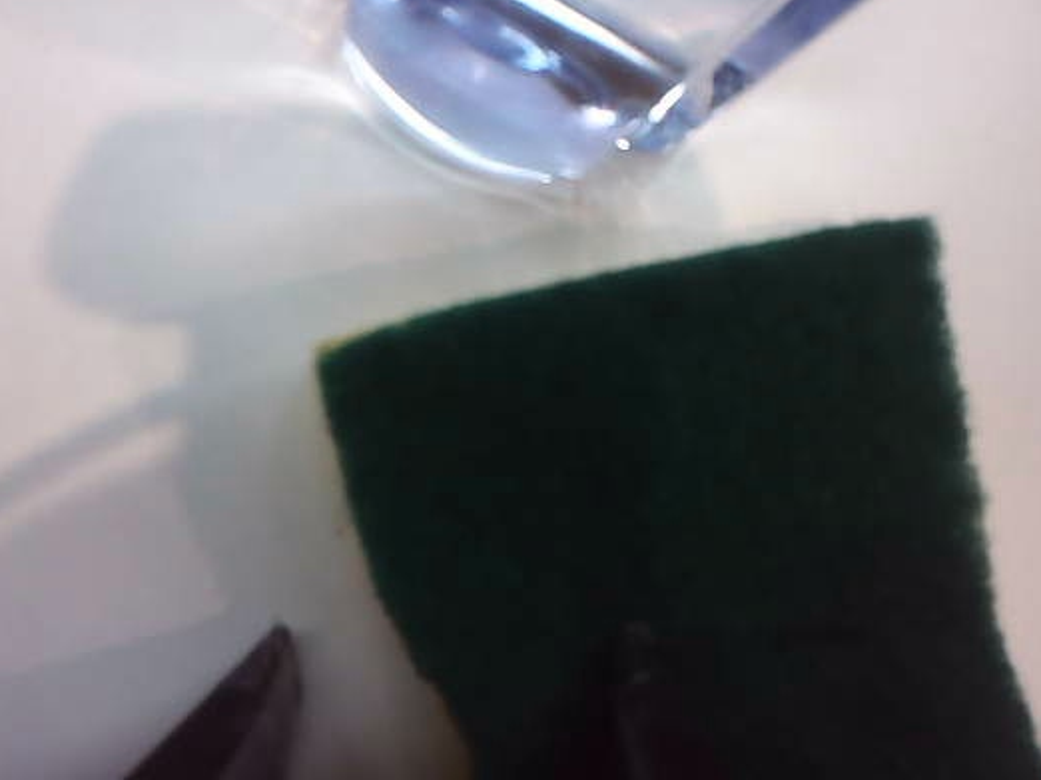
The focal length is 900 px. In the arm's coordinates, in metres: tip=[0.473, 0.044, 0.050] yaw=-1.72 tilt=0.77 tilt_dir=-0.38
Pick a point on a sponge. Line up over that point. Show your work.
Sponge: pixel (706, 449)
Where the gripper would land: (445, 660)
Gap right in the picture: about 0.029 m
Gap up in the picture: about 0.024 m
Picture right, in the arm's axes = (cos(yaw), sin(yaw)) = (cos(-1.72), sin(-1.72)) = (-0.149, -0.989)
Picture up, in the arm's axes = (-sin(yaw), cos(yaw)) = (0.989, -0.149)
Move = gap right * picture right + gap up * picture up = 0.029 * (-0.149, -0.989) + 0.024 * (0.989, -0.149) = (0.019, -0.032) m
Goal = tip + move = (0.473, 0.044) + (0.019, -0.032) = (0.492, 0.012) m
Length of the move = sqrt(0.019^2 + (-0.032)^2) = 0.037 m
Lined up before moving (within 0.02 m)? 0.037 >= 0.02, so no
